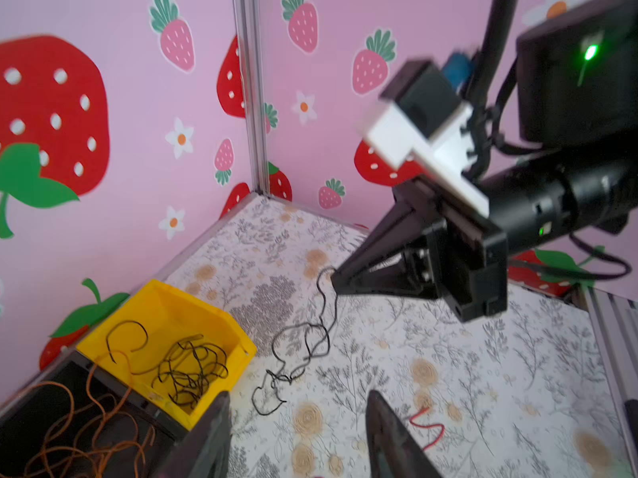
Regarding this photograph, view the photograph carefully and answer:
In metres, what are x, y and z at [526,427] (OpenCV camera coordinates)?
(0.272, 0.233, 0.362)

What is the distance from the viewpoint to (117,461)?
285 millimetres

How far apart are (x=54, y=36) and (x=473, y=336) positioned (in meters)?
0.681

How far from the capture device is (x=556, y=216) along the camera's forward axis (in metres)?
0.180

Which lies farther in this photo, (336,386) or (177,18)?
(177,18)

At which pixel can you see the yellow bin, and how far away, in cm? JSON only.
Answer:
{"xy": [235, 360], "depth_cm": 34.6}

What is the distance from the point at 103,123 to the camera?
358mm

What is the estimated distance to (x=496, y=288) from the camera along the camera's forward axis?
0.560ft

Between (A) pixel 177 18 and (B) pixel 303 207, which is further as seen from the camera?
(B) pixel 303 207

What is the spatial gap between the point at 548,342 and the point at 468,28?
0.470m

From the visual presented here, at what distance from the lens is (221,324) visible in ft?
1.176

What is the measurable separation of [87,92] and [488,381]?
0.665 meters

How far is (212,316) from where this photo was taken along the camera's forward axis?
357 millimetres

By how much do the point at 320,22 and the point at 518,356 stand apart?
61.3 centimetres

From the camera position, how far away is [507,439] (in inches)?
13.81

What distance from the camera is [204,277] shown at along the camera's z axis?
0.489m

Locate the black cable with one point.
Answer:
(308, 355)

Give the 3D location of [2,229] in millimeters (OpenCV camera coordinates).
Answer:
(-373, -11, 288)
